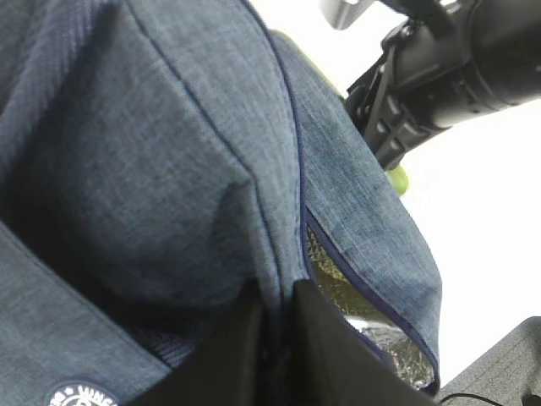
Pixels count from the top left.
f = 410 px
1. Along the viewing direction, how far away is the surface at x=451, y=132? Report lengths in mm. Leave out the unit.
430
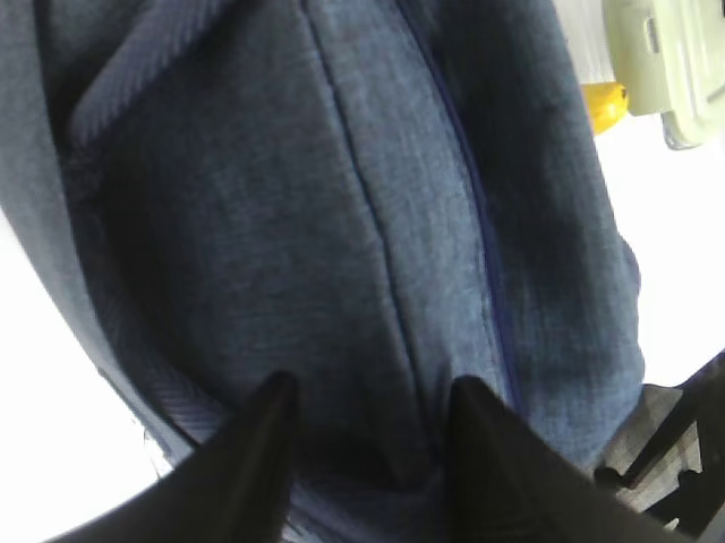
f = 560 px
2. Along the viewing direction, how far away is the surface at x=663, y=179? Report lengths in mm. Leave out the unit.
464
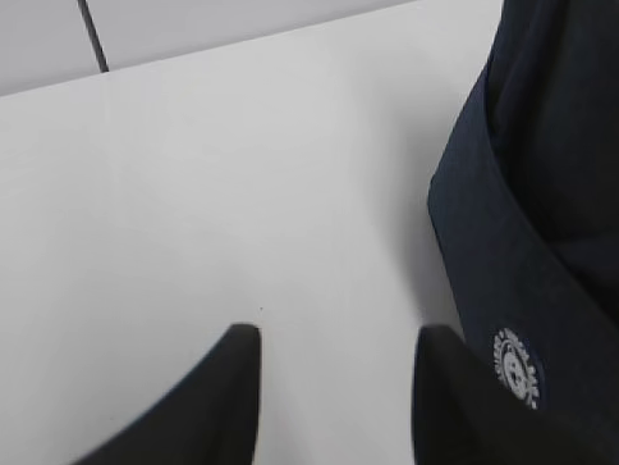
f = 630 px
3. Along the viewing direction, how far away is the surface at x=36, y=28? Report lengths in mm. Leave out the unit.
465
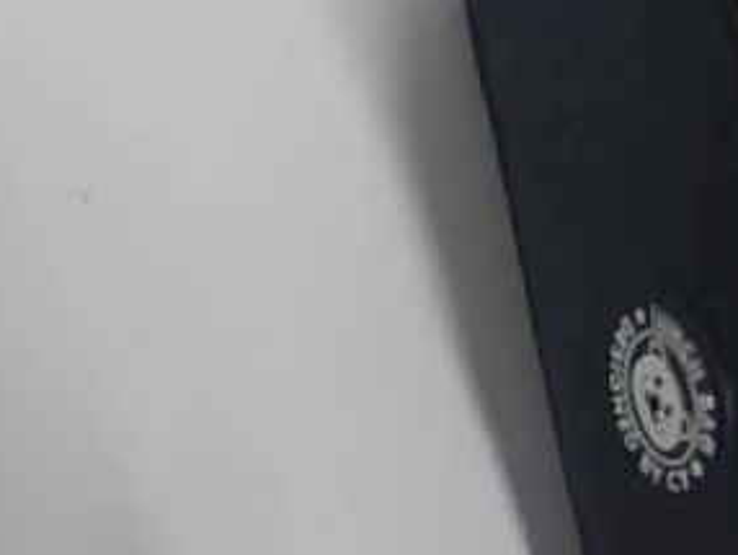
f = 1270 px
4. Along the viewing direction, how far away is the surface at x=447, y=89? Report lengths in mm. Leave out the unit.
351
